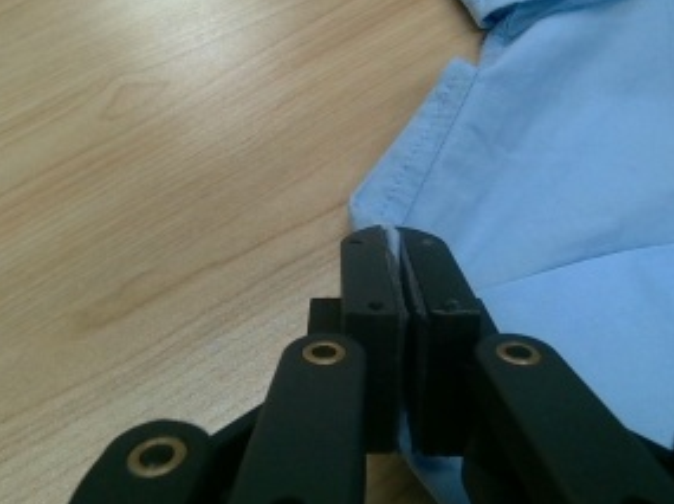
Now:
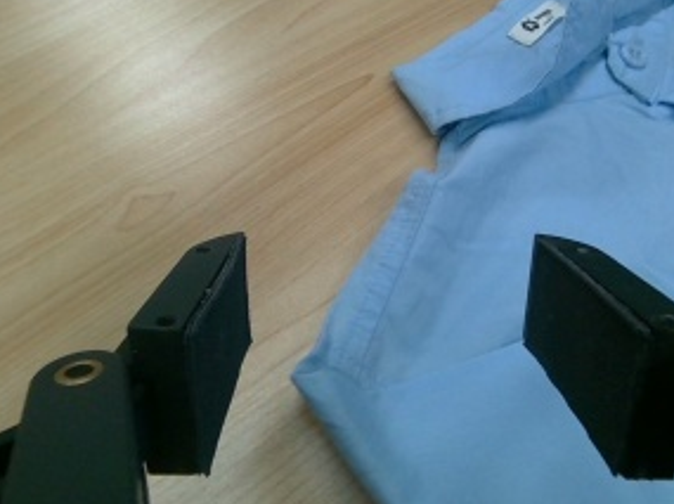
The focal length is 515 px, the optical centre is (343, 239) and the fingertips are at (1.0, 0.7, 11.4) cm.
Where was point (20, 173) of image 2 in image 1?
out of view
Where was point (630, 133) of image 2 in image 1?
out of view
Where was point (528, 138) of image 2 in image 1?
[594, 31]
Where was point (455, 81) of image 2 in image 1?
out of view
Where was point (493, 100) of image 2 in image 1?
out of view
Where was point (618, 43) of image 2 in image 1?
out of view
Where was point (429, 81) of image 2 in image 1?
out of view
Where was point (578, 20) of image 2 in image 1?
out of view
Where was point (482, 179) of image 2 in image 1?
[533, 76]
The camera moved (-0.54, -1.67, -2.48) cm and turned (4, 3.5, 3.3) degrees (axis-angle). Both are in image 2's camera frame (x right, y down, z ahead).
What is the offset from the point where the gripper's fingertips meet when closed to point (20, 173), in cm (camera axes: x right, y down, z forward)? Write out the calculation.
Same point in image 1: out of view, so can't triangulate
Depth by eye ≈ 17.8 cm
Right of the camera = (x - centre x) × depth / focal length = (20 - 343) × 17.8 / 515 = -11.2 cm
Down from the camera = (y - centre y) × depth / focal length = (173 - 239) × 17.8 / 515 = -2.3 cm
Offset = (right, down, depth) - fingertips = (-11.2, -2.3, 17.8) - (1.0, 0.7, 11.4) = (-12.2, -3.0, 6.4) cm
If I closed now, would that point be between the fingertips? no
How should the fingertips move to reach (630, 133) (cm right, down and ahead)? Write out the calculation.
Same point in image 1: out of view, so can't triangulate
Depth by eye ≈ 18.2 cm
Right of the camera = (x - centre x) × depth / focal length = (630 - 343) × 18.2 / 515 = 10.1 cm
Down from the camera = (y - centre y) × depth / focal length = (133 - 239) × 18.2 / 515 = -3.7 cm
Offset = (right, down, depth) - fingertips = (10.1, -3.7, 18.2) - (1.0, 0.7, 11.4) = (9.1, -4.4, 6.8) cm
If I closed now, would that point be between the fingertips? no
